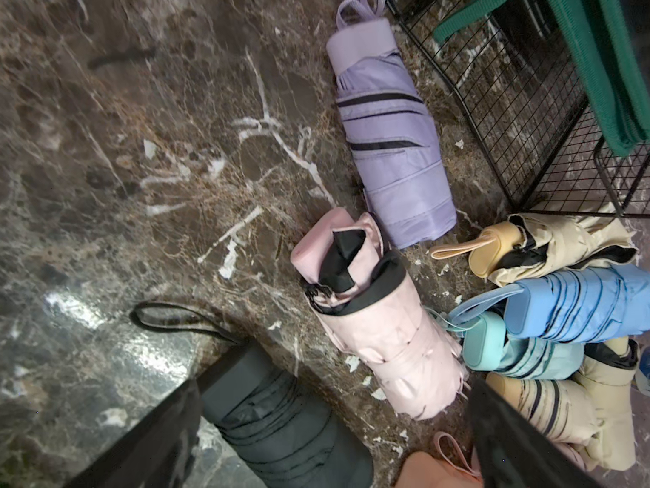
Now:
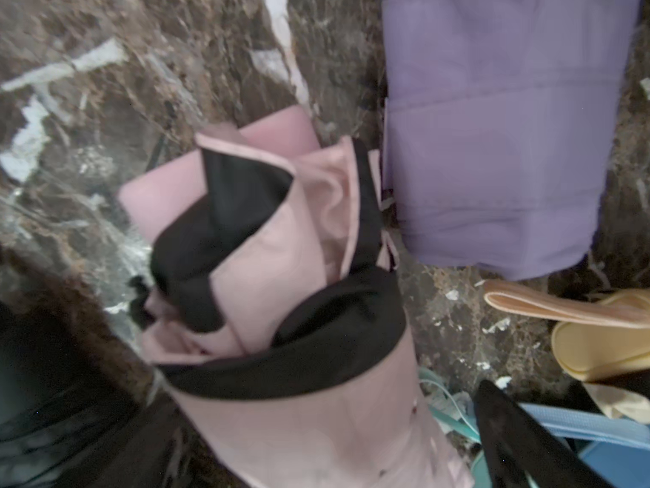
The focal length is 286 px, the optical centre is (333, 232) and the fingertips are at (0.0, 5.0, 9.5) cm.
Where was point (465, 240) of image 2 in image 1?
[411, 233]
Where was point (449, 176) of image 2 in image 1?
[397, 213]
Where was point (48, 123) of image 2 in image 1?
[237, 248]
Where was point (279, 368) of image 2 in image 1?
[376, 289]
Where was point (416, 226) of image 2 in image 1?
[391, 234]
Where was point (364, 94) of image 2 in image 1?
[353, 190]
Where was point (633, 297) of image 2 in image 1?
[486, 231]
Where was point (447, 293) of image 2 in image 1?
[415, 262]
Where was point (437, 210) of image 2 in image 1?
[398, 226]
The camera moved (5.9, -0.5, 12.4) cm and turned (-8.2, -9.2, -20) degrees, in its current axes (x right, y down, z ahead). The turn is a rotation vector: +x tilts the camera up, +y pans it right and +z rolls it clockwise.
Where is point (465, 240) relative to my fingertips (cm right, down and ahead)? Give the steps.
Match in image 1: (411, 233)
Lens distortion: small
Corrected for the turn = (411, 233) rotated by (8.2, 9.2, 20) degrees = (464, 228)
Disparity in y = 228 − 240 = -12 px
Pixels from centre = 228 − 232 = -4 px
Depth = (focal length × move down − pixels from centre × move ahead) / disparity = (286 × (-0.5) − (-4) × 12.4) / (-12) = (-143 − (-49.6)) / (-12) = -93.4 / (-12) = 7.8 cm
Right of the camera = (x − centre x) × depth / focal length = (465 − 333) × 7.8 / 286 = 3.6 cm
Down from the camera = (y − centre y) × depth / focal length = (240 − 232) × 7.8 / 286 = 0.2 cm
From the fingertips = (right, down, depth) − fingertips = (3.6, 0.2, 7.8) − (0.0, 5.0, 9.5) = (3.6, -4.8, -1.7) cm
If I closed now, would that point be between the fingertips? no
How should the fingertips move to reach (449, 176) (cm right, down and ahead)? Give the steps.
Match in image 1: (397, 213)
Lens distortion: small
Corrected for the turn = (397, 213) rotated by (8.2, 9.2, 20) degrees = (458, 203)
Disparity in y = 203 − 176 = 27 px
Pixels from centre = 203 − 232 = -29 px
Depth = (focal length × move down − pixels from centre × move ahead) / disparity = (286 × (-0.5) − (-29) × 12.4) / 27 = (-143 − (-359.6)) / 27 = 216.6 / 27 = 8.0 cm
Right of the camera = (x − centre x) × depth / focal length = (449 − 333) × 8.0 / 286 = 3.2 cm
Down from the camera = (y − centre y) × depth / focal length = (176 − 232) × 8.0 / 286 = -1.6 cm
From the fingertips = (right, down, depth) − fingertips = (3.2, -1.6, 8.0) − (0.0, 5.0, 9.5) = (3.2, -6.6, -1.5) cm
If I closed now, would that point be between the fingertips? no
